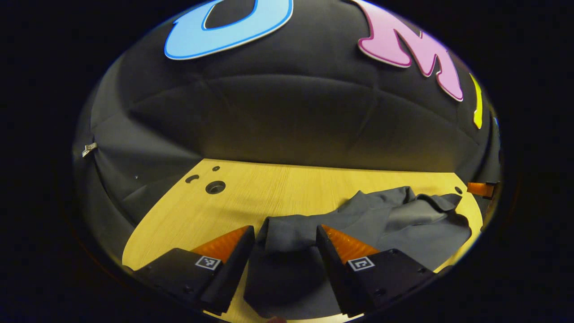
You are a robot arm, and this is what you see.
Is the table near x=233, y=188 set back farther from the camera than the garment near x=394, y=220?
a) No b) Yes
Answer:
b) Yes
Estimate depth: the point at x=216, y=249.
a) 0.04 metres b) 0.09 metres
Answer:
b) 0.09 metres
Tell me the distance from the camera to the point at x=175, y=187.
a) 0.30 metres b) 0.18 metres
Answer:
a) 0.30 metres
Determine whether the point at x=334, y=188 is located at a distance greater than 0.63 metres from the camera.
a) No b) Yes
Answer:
a) No
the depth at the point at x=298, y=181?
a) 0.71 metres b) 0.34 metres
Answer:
b) 0.34 metres
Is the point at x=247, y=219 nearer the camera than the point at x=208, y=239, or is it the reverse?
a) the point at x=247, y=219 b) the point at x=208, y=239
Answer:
b) the point at x=208, y=239
